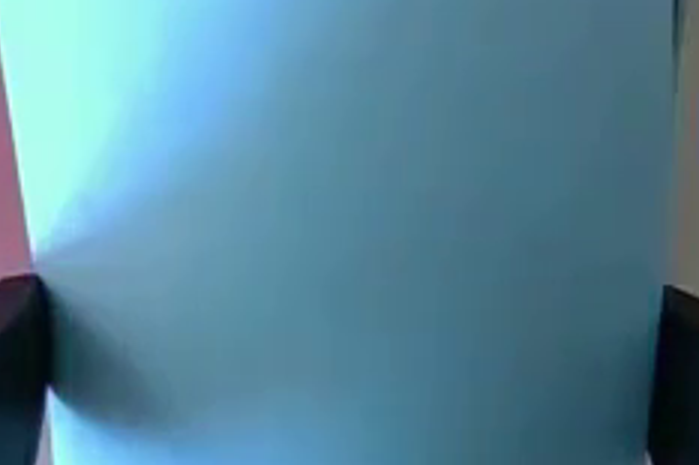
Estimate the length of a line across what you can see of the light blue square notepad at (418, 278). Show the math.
Real size ≈ 6.0 cm
Edge pixels: (57, 315), (663, 254)
Apparent size = √((663 - 57)² + (315 - 254)²) = 609 px
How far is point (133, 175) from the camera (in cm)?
8.7
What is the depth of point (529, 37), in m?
0.080
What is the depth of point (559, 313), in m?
0.087
